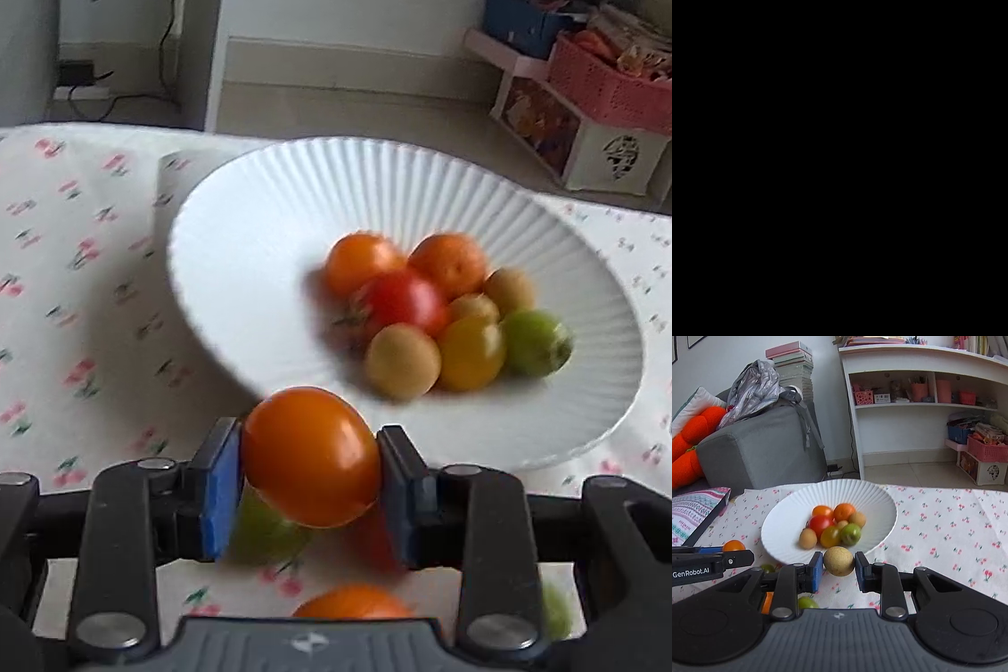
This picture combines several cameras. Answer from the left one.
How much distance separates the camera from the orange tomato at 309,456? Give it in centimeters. about 13.3 cm
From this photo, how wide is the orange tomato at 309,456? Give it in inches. about 1.3 in
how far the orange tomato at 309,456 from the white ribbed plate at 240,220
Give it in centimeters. about 17.6 cm
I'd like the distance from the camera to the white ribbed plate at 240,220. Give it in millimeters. about 294 mm
